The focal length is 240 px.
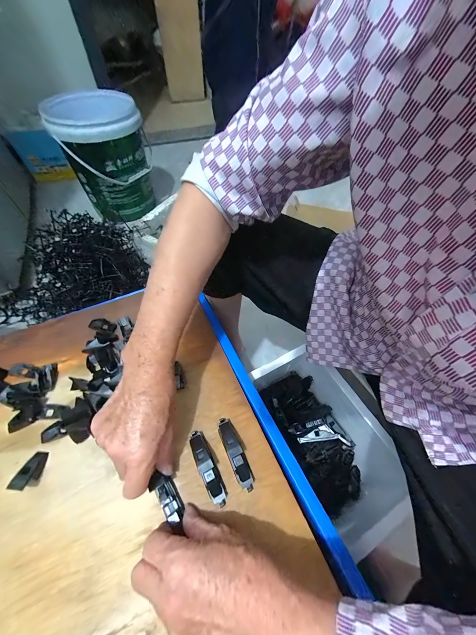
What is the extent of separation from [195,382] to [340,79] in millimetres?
350

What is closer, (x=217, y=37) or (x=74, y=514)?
(x=74, y=514)

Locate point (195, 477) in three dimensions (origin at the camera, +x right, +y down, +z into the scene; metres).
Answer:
(-0.051, 0.191, 0.286)

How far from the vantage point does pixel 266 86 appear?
20.0cm

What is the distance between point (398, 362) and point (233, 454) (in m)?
0.219

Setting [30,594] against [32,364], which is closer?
[30,594]

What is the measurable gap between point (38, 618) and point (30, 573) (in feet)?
0.121

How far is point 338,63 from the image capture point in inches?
6.46

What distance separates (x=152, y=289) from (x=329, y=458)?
496mm

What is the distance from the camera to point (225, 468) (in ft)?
0.960

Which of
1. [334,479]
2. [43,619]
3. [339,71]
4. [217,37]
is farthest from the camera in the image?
[217,37]

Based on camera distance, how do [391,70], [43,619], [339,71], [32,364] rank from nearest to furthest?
[391,70] → [339,71] → [43,619] → [32,364]

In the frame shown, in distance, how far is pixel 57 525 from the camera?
10.14 inches

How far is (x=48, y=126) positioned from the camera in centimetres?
79.0

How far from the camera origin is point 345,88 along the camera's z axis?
171mm

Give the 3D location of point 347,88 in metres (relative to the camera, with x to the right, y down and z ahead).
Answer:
(0.078, -0.163, 0.170)

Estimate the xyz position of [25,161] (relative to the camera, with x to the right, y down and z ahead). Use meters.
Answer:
(-0.951, -0.698, 1.072)

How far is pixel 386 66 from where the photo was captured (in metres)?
0.143

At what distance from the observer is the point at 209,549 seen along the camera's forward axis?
0.200 meters

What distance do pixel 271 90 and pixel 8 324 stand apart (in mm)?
940

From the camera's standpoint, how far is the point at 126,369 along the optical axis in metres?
0.248

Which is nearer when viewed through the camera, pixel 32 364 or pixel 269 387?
pixel 32 364

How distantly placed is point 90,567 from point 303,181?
44.2 centimetres
